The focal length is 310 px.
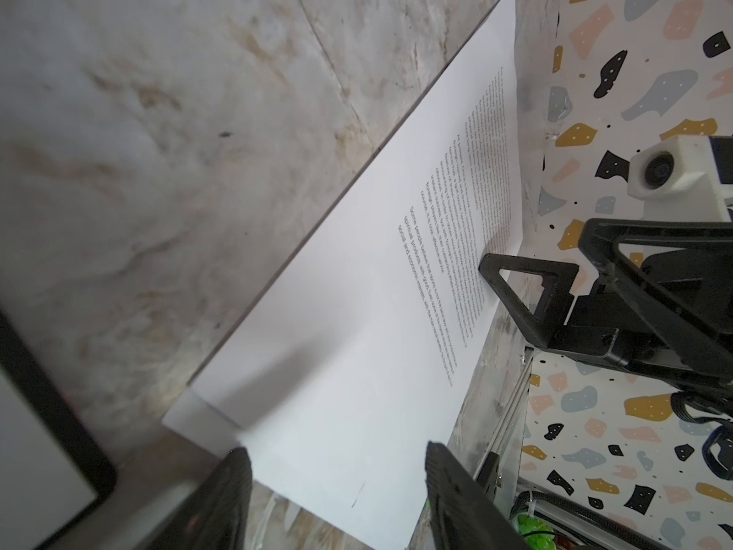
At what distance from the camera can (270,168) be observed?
8.8 centimetres

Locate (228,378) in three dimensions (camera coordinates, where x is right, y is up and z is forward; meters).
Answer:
(-0.040, -0.028, 0.084)

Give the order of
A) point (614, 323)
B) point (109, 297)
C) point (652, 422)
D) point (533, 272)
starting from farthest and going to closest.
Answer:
point (652, 422) > point (533, 272) > point (614, 323) > point (109, 297)

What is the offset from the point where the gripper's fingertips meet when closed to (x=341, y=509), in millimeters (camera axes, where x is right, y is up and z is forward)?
(-1, -46, 46)

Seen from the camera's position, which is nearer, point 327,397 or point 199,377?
point 199,377

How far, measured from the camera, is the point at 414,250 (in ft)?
0.536

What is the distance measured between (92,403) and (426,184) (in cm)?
15.5

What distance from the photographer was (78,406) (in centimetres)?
5.6

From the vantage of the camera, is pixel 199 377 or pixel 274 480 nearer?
pixel 199 377

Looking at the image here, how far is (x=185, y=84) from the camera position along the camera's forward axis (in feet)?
0.222

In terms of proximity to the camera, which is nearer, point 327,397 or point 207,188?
point 207,188

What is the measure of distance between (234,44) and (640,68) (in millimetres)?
485

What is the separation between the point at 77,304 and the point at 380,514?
177mm

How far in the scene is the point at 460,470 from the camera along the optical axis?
0.259 ft

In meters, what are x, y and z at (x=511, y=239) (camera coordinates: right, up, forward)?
(0.142, 0.031, 0.325)

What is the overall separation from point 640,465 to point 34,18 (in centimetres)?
73.1

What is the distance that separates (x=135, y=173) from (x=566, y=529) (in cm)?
79.5

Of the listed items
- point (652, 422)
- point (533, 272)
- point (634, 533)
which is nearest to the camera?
point (533, 272)

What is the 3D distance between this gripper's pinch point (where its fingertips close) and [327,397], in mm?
31

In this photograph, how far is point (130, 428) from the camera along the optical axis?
64mm

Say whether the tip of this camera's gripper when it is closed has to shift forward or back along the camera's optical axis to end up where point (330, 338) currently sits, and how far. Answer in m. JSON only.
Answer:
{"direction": "forward", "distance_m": 0.027}

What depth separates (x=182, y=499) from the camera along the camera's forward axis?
2.99 inches

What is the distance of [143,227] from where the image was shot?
63 mm

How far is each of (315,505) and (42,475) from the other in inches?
3.84

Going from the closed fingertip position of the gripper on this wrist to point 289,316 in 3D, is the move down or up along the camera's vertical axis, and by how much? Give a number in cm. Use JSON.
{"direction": "up", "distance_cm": 4.2}

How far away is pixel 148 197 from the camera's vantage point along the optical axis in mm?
63

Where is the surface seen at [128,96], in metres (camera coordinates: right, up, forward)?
(-0.048, 0.034, 0.059)
